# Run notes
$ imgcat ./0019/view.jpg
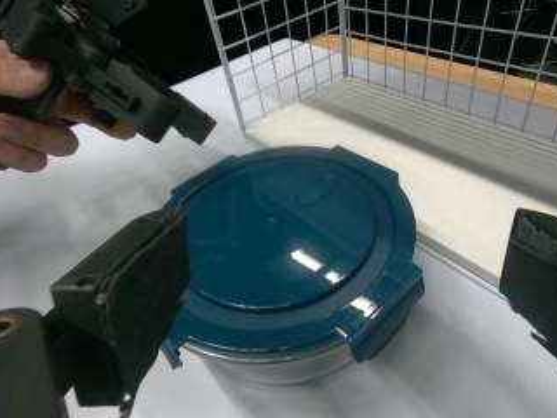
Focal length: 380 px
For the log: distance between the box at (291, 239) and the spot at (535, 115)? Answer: 29.4 centimetres
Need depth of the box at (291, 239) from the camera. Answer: 19.1 centimetres
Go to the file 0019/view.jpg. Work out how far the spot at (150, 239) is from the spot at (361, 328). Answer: 10.1 centimetres
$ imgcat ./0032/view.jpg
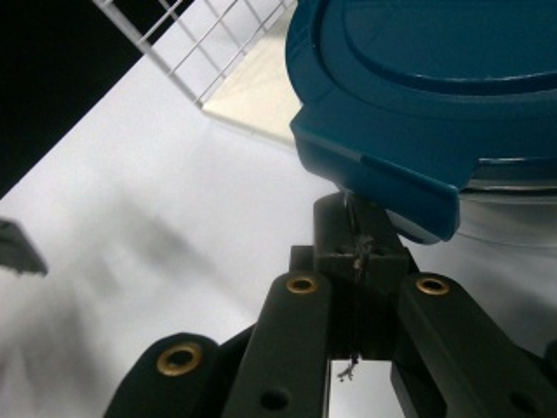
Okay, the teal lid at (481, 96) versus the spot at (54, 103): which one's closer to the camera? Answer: the teal lid at (481, 96)
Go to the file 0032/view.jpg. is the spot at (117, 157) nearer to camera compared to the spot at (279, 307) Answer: no
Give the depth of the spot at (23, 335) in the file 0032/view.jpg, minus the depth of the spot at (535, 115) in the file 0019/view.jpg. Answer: -7.5 centimetres
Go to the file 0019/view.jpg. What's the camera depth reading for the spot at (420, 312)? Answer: 22.4 centimetres
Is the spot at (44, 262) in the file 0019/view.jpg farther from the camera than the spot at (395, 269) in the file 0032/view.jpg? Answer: yes
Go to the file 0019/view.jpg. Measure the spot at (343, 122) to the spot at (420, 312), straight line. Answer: 21.0 centimetres
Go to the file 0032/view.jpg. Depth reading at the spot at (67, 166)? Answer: 37.8 centimetres
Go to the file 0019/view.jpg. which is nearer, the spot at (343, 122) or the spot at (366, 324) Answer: the spot at (366, 324)
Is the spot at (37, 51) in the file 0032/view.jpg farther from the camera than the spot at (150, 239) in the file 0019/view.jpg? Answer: yes
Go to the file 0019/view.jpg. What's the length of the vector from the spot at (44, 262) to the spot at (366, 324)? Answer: 27.7 centimetres
